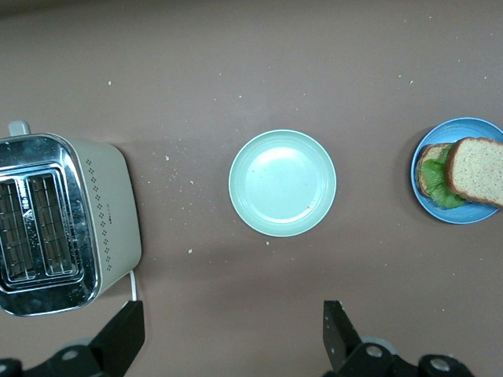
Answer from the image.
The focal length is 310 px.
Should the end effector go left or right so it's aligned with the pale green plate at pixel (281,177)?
right

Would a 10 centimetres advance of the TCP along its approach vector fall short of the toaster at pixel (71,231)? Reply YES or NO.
YES.

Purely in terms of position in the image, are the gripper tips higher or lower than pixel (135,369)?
Higher.

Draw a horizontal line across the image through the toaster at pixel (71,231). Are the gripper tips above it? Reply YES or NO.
NO.

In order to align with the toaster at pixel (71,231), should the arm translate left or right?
left

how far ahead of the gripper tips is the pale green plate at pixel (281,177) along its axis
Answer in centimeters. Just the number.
41.8

